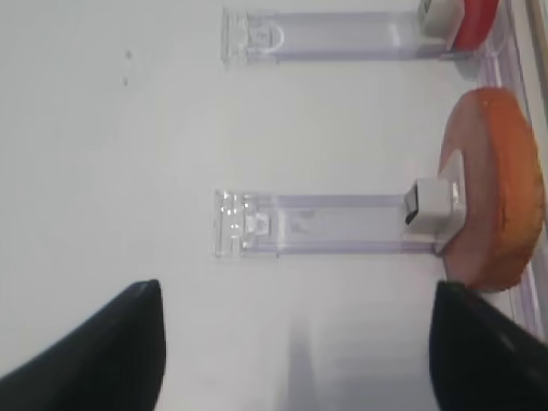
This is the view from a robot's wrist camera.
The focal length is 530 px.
Looking at this photo, what's the depth of the spot at (59, 221) in cm? Depth: 31.4 centimetres.
Camera distance of the spot at (214, 388) in cm? It's 28.0 centimetres away.
Depth comparison between the spot at (270, 284) and the spot at (469, 408): which is farther? The spot at (270, 284).
If I drew a straight line from the spot at (59, 221) to the spot at (469, 408), how long would it be in cm? Close to 27.0 centimetres.
Can you tell how far the spot at (52, 243) is from the camera in cm? 31.0 centimetres from the camera.
How far is the spot at (374, 288) from where the picture was taken in cm? About 29.2 centimetres from the camera.
